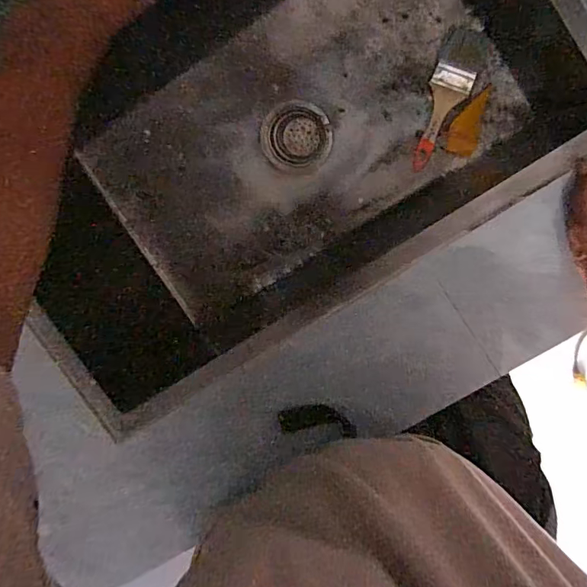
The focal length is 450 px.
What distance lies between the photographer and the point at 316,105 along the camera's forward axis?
2.063 ft

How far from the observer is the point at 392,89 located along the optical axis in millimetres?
591

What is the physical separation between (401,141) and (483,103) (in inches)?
4.91

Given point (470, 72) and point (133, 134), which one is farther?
point (133, 134)

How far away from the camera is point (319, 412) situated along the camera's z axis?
0.499 metres

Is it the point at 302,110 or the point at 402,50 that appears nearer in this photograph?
the point at 402,50

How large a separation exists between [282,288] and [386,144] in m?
0.264

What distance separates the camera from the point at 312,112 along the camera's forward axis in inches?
24.95

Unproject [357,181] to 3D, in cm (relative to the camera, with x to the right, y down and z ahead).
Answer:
(9.7, -16.8, 64.9)

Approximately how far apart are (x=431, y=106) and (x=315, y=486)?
476mm

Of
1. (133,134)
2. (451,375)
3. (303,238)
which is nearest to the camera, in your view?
(451,375)

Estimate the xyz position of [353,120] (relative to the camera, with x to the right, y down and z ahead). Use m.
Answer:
(0.087, -0.252, 0.622)

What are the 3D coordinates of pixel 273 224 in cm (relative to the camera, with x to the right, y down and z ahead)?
(-2.7, -10.8, 69.2)

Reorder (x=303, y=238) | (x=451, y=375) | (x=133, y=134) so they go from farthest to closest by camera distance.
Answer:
(x=303, y=238)
(x=133, y=134)
(x=451, y=375)

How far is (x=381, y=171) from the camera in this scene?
63.3cm

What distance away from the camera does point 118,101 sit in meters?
0.585

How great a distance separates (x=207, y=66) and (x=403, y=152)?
0.300 metres

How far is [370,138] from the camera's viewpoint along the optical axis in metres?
0.622

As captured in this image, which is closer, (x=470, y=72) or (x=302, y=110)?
(x=470, y=72)

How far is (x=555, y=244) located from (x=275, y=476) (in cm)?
36.3

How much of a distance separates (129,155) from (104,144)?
0.034 meters

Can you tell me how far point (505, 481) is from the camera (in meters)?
0.510

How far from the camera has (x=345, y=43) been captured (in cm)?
58.9
